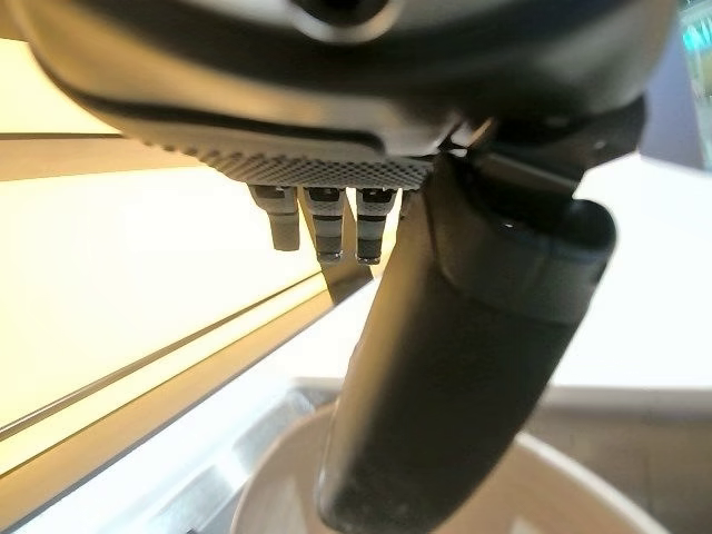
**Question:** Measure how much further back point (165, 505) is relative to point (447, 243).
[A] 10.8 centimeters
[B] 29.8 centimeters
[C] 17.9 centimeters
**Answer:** [C] 17.9 centimeters

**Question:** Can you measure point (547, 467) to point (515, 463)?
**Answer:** 0.8 centimeters

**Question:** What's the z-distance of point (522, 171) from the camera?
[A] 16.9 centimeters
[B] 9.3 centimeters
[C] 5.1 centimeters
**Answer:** [C] 5.1 centimeters

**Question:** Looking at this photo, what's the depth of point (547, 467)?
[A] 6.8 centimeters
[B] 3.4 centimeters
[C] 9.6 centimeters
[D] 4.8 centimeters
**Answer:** [C] 9.6 centimeters

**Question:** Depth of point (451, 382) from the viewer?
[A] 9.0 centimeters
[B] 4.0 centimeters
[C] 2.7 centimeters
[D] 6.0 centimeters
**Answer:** [D] 6.0 centimeters

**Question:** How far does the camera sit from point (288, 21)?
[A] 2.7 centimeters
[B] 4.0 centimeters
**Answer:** [B] 4.0 centimeters

